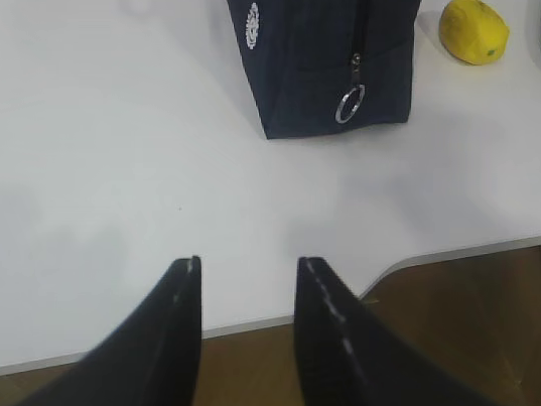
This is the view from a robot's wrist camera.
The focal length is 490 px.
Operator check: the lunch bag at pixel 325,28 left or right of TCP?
Right
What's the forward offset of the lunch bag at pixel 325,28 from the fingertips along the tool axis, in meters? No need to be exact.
0.22 m
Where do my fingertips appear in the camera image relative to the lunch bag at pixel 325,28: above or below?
Below
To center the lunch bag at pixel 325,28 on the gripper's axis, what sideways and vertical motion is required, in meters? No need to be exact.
0.05 m to the right, 0.04 m up
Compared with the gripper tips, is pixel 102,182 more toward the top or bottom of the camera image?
Top
